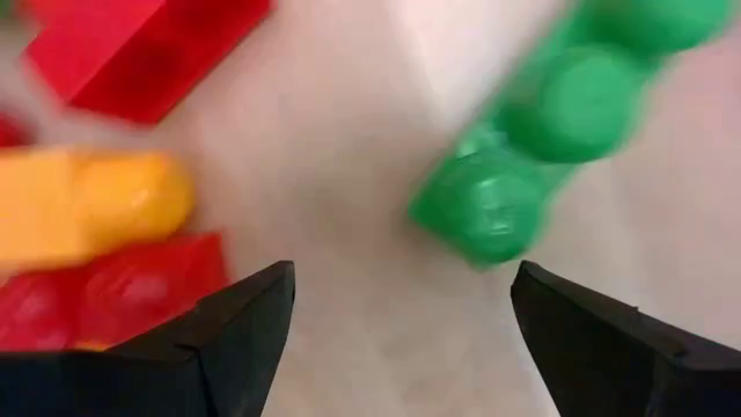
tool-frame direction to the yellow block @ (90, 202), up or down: up
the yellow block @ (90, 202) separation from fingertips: 3.7 inches
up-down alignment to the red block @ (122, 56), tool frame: 2.3 inches up
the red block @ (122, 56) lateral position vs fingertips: 3.0 inches to the left
